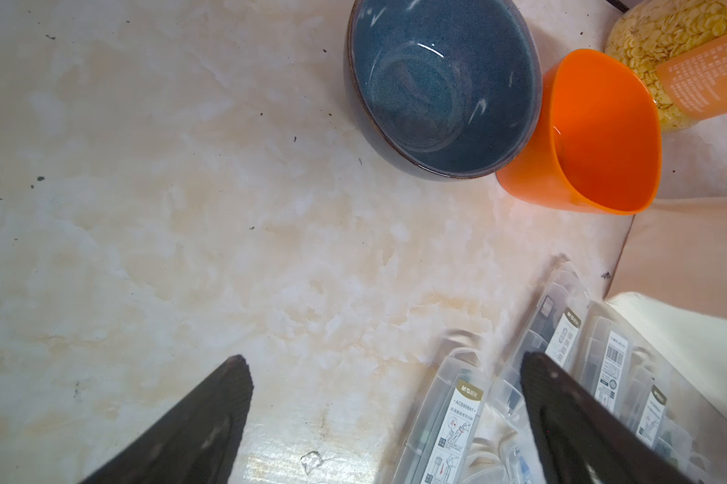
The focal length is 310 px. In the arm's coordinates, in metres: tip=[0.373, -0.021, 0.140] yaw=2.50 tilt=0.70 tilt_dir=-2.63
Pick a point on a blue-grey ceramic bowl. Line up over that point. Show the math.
Blue-grey ceramic bowl: at (444, 81)
Spot straight below the gripper: (324, 311)
Offset right in the picture ≈ 0.092 m
Offset up in the picture ≈ 0.168 m
Picture right, in the arm's axes = (cos(yaw), sin(yaw)) = (cos(2.50), sin(2.50)) = (-0.801, 0.598)
Picture up, in the arm's axes = (-sin(yaw), cos(yaw)) = (-0.598, -0.801)
Move = offset right * picture right + offset up * picture up = 0.092 * (-0.801, 0.598) + 0.168 * (-0.598, -0.801) = (-0.174, -0.080) m
Goal = tip + move = (0.373, -0.021) + (-0.174, -0.080) = (0.199, -0.101) m
Length of the move = sqrt((-0.174)^2 + (-0.080)^2) = 0.192 m
Lined up before moving (within 0.02 m)? 0.192 >= 0.02, so no
